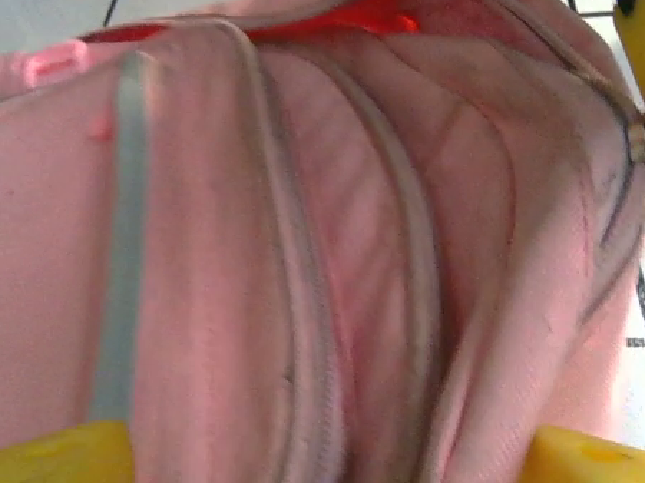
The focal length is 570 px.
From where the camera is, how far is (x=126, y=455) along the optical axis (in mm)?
90

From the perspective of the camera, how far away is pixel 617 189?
110 mm

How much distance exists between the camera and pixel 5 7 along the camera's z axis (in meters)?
0.41

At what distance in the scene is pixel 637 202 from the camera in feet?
0.36

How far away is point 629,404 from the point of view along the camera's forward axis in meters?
0.22
